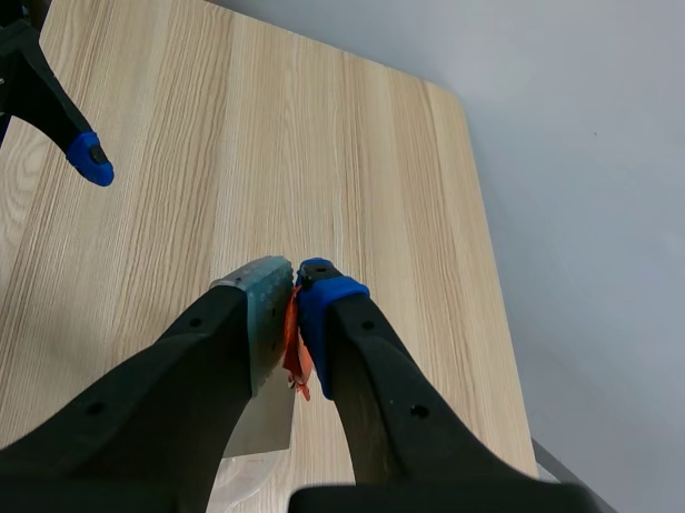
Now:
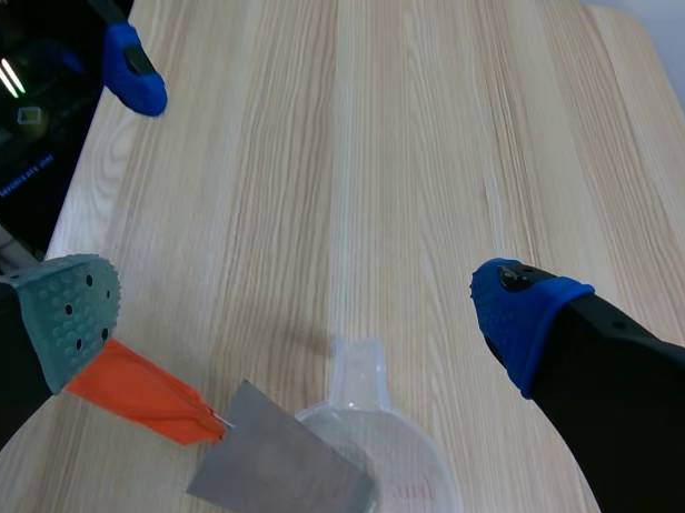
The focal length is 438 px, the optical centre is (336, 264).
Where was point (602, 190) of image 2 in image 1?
[415, 227]
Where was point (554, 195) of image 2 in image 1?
[382, 229]
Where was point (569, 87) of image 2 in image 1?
[403, 146]
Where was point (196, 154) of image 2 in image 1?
hidden
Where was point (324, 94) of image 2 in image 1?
[214, 134]
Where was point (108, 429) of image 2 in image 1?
[25, 396]
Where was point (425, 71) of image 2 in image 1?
[297, 122]
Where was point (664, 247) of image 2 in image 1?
[451, 271]
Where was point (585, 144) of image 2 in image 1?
[408, 192]
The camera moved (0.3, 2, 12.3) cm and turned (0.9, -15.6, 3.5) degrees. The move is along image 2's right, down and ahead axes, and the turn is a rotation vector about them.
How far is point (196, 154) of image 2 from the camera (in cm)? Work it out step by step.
Same point in image 1: hidden, so can't triangulate
Depth ≈ 36.0 cm
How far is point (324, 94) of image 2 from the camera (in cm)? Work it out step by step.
Same point in image 1: (214, 134)
Lens distortion: small
With the camera's turn undone = (214, 134) rotated by (-0.9, 15.6, -3.5) degrees = (329, 150)
Disparity in y = 150 - 94 = 56 px
Pixels from centre = 150 - 264 = -114 px
Depth = (focal length × move down - pixels from centre × move ahead) / disparity = (438 × 2 - (-114) × 12.3) / 56 = (876 - (-1402.2)) / 56 = 2278.2 / 56 = 40.7 cm
